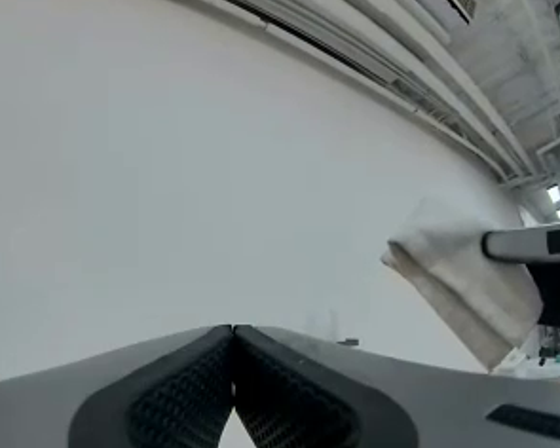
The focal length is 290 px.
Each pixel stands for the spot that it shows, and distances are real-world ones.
How far does the spot at 346,215 sit from the spot at 131,69? About 1.146 m.
distance from camera to the spot at 80,35? About 0.813 m.
Estimate the real-world distance between the spot at 185,327 and the spot at 80,35. About 1.169 m.
